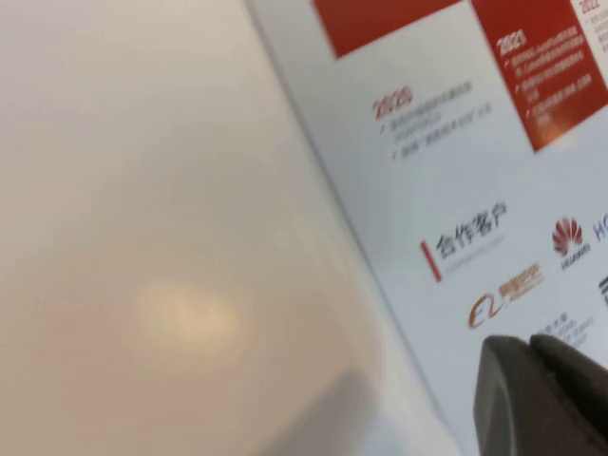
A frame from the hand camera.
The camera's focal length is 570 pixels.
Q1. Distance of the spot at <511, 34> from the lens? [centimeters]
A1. 19.0cm

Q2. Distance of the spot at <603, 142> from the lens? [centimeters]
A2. 20.6cm

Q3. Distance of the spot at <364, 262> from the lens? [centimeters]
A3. 16.5cm

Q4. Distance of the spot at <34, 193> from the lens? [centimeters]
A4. 13.6cm

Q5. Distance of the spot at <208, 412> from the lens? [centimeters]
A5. 14.6cm

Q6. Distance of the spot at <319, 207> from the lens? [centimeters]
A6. 16.3cm

